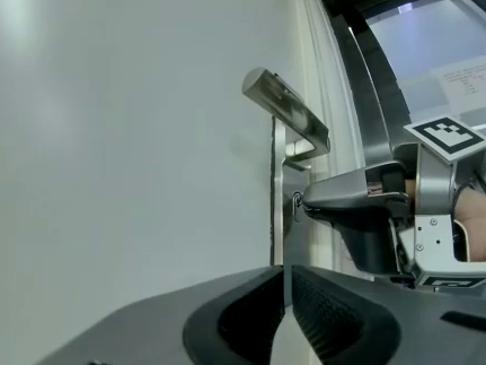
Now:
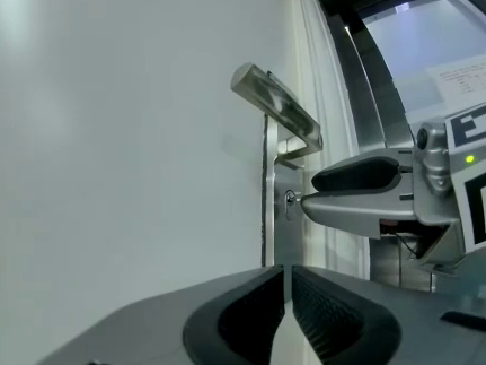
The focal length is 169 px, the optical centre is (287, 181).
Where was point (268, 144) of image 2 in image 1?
[276, 145]
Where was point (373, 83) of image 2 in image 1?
[377, 83]
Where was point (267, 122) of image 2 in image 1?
[275, 124]
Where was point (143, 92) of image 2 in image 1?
[154, 94]
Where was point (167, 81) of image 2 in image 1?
[177, 84]
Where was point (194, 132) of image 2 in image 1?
[204, 135]
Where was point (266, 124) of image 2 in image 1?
[274, 126]
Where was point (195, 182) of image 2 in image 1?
[206, 184]
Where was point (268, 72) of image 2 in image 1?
[275, 75]
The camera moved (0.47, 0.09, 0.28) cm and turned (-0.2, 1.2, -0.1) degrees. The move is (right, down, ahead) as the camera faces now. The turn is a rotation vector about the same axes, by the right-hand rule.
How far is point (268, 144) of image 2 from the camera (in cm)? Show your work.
In image 1: (276, 145)
Lens distortion: small
With the camera's turn undone = (276, 145) rotated by (0.2, -1.2, 0.1) degrees = (272, 144)
Disparity in x = 272 - 268 = 4 px, too small to triangulate
Depth by eye ≈ 20.8 cm
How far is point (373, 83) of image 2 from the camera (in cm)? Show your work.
In image 1: (377, 83)
Lens distortion: too large to triangulate
Depth by eye ≈ 69.6 cm
